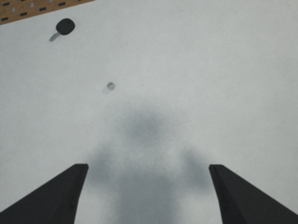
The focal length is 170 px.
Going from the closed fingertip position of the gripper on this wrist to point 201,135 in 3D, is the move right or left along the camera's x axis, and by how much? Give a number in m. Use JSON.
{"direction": "right", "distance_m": 0.060}

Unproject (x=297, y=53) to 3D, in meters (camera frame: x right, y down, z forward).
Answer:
(0.184, -0.072, 0.216)

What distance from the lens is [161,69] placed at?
0.23m

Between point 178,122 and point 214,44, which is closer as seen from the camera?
point 178,122

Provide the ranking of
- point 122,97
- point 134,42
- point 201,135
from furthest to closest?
point 134,42 > point 122,97 > point 201,135

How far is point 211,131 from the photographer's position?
0.657 feet

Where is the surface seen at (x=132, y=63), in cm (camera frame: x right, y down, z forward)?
(-2.3, -6.6, 23.9)

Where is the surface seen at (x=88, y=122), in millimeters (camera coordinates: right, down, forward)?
(-76, 13, 221)

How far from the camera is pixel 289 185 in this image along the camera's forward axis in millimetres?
175

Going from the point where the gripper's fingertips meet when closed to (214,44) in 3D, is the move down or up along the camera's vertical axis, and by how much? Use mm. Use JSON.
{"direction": "up", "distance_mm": 123}

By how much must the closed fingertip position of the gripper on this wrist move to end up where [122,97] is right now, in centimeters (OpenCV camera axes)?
(-3.4, -5.2, 11.8)

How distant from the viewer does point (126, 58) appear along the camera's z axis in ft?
0.80

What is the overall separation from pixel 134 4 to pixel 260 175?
0.28 m

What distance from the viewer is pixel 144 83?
0.750ft

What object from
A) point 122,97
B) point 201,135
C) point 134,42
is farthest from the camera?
point 134,42

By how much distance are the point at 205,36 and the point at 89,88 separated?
172 millimetres

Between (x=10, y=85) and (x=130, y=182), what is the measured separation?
22.2 centimetres

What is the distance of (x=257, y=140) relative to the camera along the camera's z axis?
0.628 feet

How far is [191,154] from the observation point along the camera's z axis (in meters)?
0.20

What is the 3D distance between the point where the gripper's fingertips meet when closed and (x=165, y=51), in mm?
176

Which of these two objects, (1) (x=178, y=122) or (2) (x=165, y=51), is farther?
(2) (x=165, y=51)

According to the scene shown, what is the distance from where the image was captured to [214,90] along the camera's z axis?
21.5cm

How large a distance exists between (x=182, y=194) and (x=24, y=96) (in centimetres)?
24.3

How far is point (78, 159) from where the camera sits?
208 mm

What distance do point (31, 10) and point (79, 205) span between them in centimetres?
169.6

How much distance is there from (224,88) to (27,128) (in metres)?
0.26
